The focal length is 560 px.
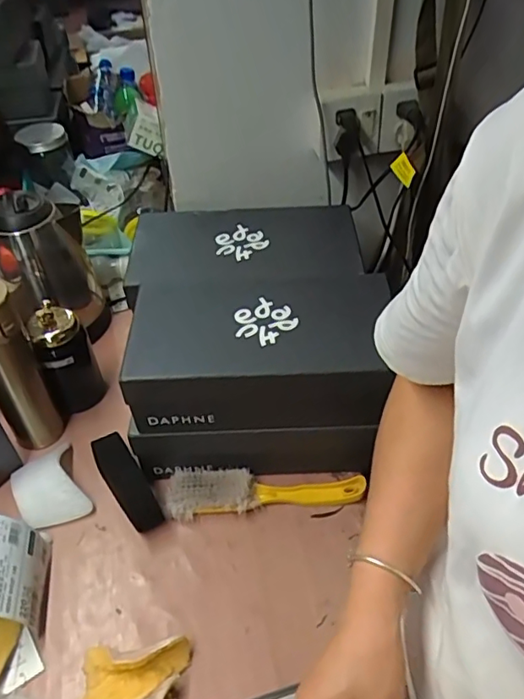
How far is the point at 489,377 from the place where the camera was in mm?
286

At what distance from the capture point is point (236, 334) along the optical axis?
60.0cm

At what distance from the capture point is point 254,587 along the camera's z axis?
59.7 cm

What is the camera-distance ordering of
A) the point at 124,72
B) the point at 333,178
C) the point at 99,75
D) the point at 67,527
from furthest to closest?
the point at 99,75, the point at 124,72, the point at 333,178, the point at 67,527

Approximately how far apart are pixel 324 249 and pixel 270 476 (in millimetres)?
295

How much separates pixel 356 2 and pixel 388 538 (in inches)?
24.93

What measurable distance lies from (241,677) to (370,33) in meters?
0.768

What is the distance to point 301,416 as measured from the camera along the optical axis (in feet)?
2.022

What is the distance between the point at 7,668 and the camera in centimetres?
54.3

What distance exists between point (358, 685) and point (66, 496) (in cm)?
41.1

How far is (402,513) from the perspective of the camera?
0.408 m

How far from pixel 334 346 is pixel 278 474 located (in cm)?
19.9

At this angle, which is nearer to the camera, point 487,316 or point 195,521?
point 487,316

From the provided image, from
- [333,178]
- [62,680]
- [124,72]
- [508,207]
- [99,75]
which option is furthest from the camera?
[99,75]

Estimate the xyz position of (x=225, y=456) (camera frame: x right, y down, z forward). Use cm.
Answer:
(-4.4, 12.7, 66.2)

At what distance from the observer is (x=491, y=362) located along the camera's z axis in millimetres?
282

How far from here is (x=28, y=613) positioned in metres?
0.550

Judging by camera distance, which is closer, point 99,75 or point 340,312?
point 340,312

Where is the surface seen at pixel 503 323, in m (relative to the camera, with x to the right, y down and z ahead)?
(0.118, -0.013, 0.272)

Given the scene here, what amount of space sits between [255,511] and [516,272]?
473 mm

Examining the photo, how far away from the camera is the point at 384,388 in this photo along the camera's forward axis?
57.3 cm

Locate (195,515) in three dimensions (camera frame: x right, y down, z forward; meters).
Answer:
(-0.078, 0.195, 0.654)
